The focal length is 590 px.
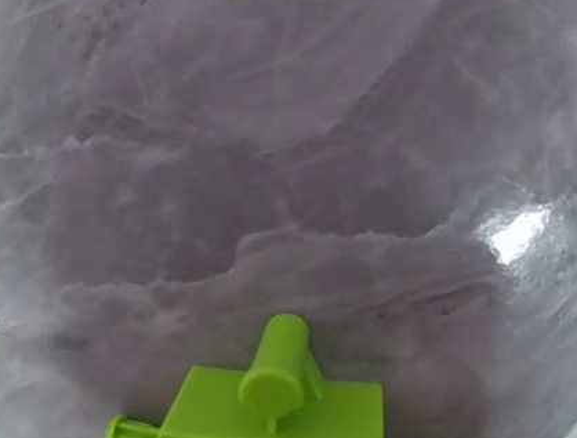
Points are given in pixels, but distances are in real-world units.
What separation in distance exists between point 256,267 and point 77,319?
0.033m

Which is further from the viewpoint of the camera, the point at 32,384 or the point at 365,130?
the point at 32,384

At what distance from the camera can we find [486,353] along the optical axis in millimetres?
84

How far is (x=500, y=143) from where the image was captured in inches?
2.97

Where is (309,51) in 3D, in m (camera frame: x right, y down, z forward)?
(0.003, -0.022, 0.075)

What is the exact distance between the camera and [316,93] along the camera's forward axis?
0.077 metres

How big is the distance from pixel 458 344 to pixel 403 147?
0.103 ft

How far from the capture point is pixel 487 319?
0.272ft

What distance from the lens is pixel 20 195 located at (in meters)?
0.086

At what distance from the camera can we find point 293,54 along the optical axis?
76mm

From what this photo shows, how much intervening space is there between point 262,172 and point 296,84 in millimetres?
13

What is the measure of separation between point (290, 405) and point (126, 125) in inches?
1.78

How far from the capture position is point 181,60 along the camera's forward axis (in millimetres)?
77

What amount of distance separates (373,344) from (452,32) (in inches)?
1.83

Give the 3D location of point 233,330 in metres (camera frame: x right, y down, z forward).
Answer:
(-0.008, 0.017, 0.088)

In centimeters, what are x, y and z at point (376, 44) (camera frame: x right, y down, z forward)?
(1.2, -2.3, 7.4)

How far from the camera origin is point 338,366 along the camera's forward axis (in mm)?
88

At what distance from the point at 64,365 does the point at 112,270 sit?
0.023 metres

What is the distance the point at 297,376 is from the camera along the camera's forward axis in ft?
0.244
